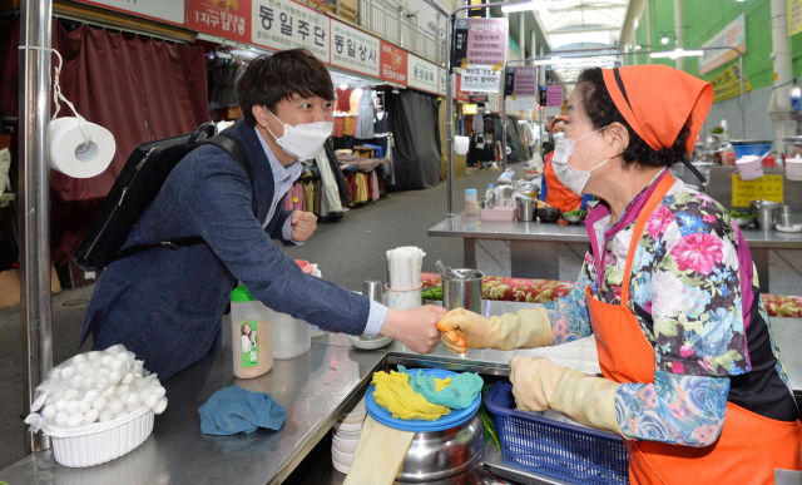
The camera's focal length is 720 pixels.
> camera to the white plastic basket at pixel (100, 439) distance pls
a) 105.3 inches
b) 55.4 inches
b
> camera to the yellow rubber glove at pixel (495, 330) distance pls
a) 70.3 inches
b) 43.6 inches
a
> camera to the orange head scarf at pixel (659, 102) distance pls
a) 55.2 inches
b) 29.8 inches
a
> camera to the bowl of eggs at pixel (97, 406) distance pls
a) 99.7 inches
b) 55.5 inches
b
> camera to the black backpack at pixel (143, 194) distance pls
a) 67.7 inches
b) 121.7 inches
a
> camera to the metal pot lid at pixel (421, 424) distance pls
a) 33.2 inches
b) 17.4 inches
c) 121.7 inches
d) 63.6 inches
d
